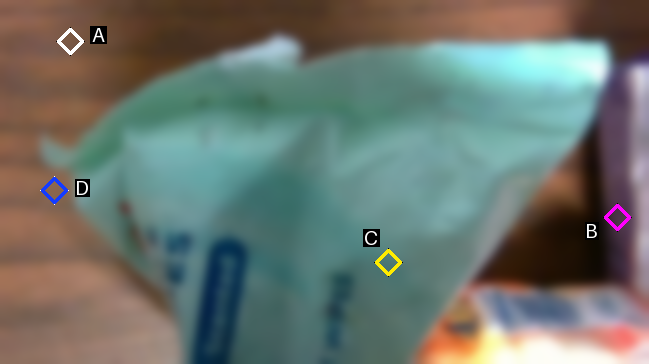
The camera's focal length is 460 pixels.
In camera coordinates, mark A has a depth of 12.6 cm.
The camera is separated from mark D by 12.9 cm.
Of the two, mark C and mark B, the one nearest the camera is mark C.
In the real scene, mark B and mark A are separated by 16.2 cm, point to point.
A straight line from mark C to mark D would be 10.6 cm long.
